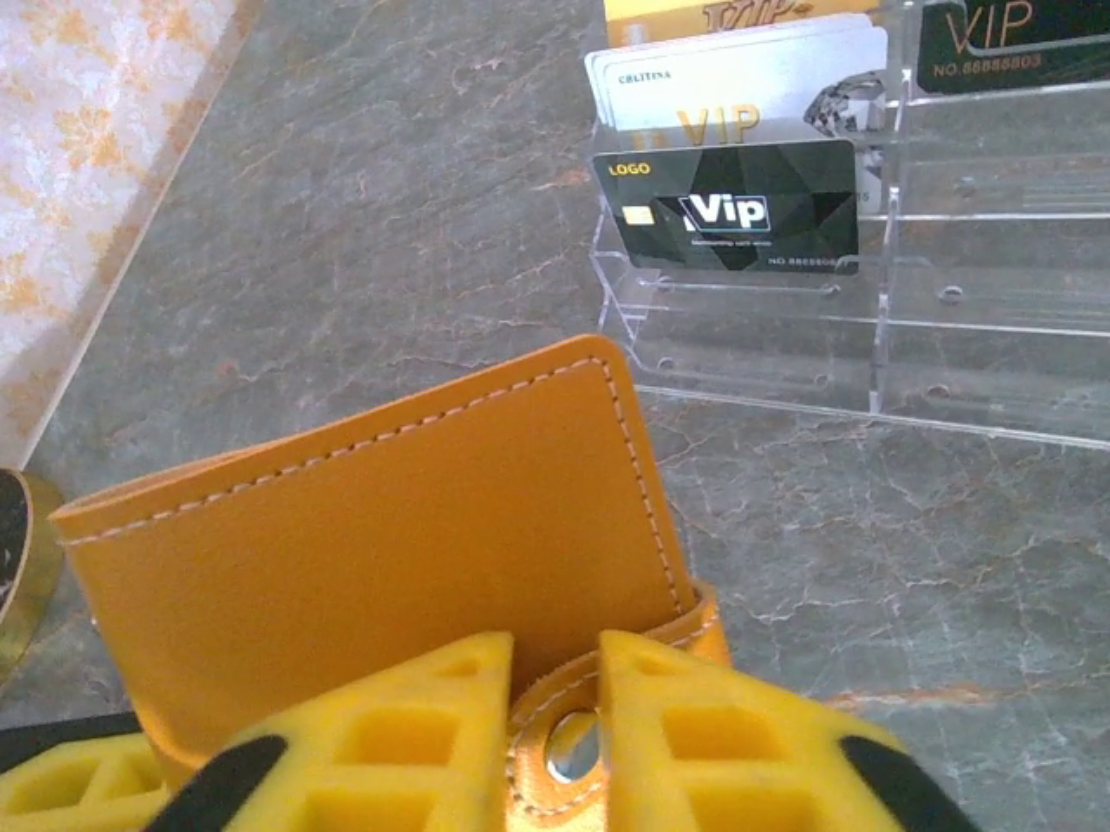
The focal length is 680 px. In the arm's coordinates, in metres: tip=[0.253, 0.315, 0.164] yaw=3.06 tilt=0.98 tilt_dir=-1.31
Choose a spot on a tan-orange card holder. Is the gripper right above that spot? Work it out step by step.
Tan-orange card holder: at (382, 538)
Spot straight below the gripper: (564, 665)
Gap right in the picture ≈ -0.014 m
Gap up in the picture ≈ 0.013 m
Picture right, in the arm's axes = (cos(yaw), sin(yaw)) = (cos(3.06), sin(3.06)) = (-0.997, 0.082)
Picture up, in the arm's axes = (-sin(yaw), cos(yaw)) = (-0.082, -0.997)
Move = gap right * picture right + gap up * picture up = -0.014 * (-0.997, 0.082) + 0.013 * (-0.082, -0.997) = (0.013, -0.014) m
Target = tip + move = (0.253, 0.315) + (0.013, -0.014) = (0.266, 0.301) m
Distance to move = sqrt(0.013^2 + (-0.014)^2) = 0.019 m
Lined up (within 0.02 m)? 0.019 < 0.02, so yes
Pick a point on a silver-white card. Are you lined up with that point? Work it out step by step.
Silver-white card: at (729, 87)
Spot straight below the gripper: (564, 665)
Gap right in the picture ≈ 0.025 m
Gap up in the picture ≈ 0.171 m
Picture right, in the arm's axes = (cos(yaw), sin(yaw)) = (cos(3.06), sin(3.06)) = (-0.997, 0.082)
Picture up, in the arm's axes = (-sin(yaw), cos(yaw)) = (-0.082, -0.997)
Move = gap right * picture right + gap up * picture up = 0.025 * (-0.997, 0.082) + 0.171 * (-0.082, -0.997) = (-0.039, -0.168) m
Target = tip + move = (0.253, 0.315) + (-0.039, -0.168) = (0.214, 0.147) m
Distance to move = sqrt((-0.039)^2 + (-0.168)^2) = 0.172 m
Lined up (within 0.02 m)? 0.172 >= 0.02, so no
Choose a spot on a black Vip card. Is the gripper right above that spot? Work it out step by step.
Black Vip card: at (729, 208)
Spot straight below the gripper: (564, 665)
Gap right in the picture ≈ 0.015 m
Gap up in the picture ≈ 0.152 m
Picture right, in the arm's axes = (cos(yaw), sin(yaw)) = (cos(3.06), sin(3.06)) = (-0.997, 0.082)
Picture up, in the arm's axes = (-sin(yaw), cos(yaw)) = (-0.082, -0.997)
Move = gap right * picture right + gap up * picture up = 0.015 * (-0.997, 0.082) + 0.152 * (-0.082, -0.997) = (-0.027, -0.150) m
Target = tip + move = (0.253, 0.315) + (-0.027, -0.150) = (0.226, 0.165) m
Distance to move = sqrt((-0.027)^2 + (-0.150)^2) = 0.152 m
Lined up (within 0.02 m)? 0.152 >= 0.02, so no
